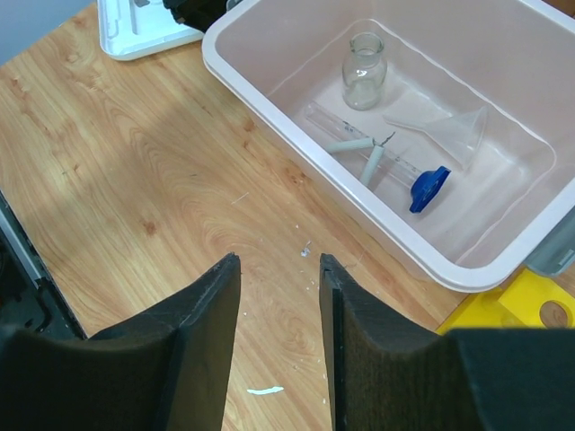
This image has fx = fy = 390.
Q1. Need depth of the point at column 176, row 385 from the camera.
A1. 0.070 m, roughly.

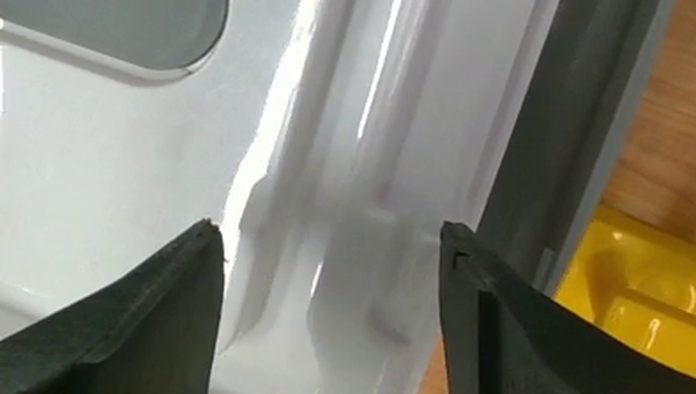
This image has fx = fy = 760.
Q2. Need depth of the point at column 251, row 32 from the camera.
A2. 0.142 m, roughly.

